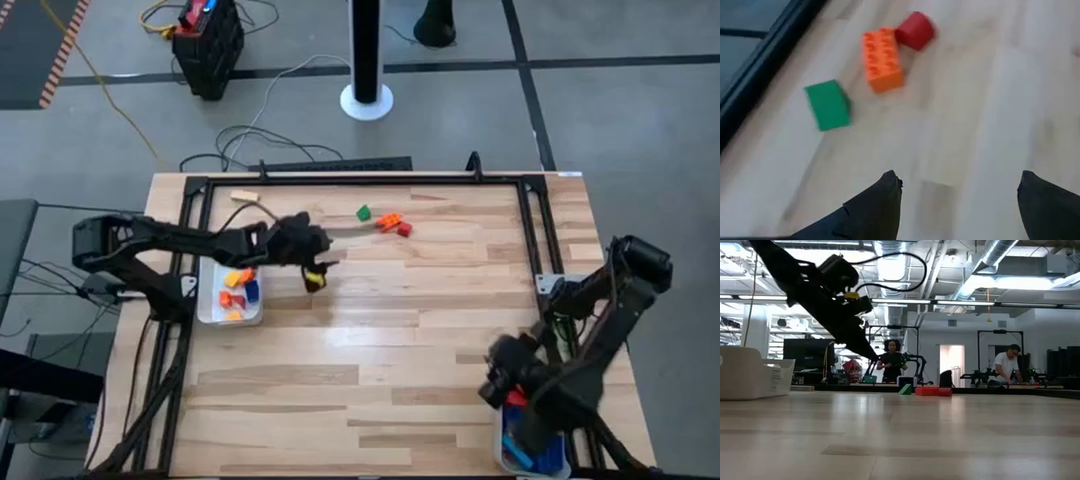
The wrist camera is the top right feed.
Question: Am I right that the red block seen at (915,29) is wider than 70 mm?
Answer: no

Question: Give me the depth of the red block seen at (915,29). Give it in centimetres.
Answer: 25.9

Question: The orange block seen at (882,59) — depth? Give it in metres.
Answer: 0.242

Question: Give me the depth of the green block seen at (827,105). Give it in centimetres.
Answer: 23.0

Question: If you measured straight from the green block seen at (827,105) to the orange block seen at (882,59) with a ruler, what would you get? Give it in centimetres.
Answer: 6.5

